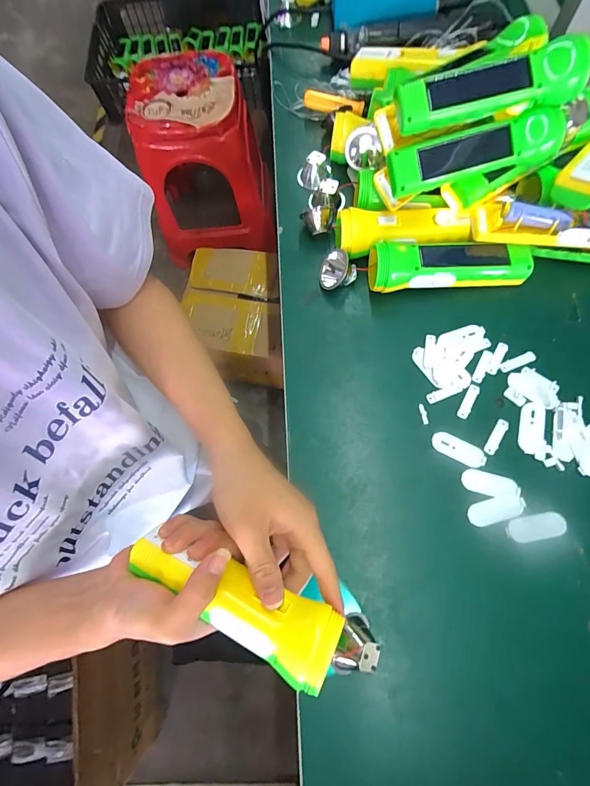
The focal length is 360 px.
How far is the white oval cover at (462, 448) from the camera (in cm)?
34.6
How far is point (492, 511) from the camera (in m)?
0.32
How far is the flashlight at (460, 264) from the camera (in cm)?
38.3
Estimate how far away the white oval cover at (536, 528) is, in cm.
31.5
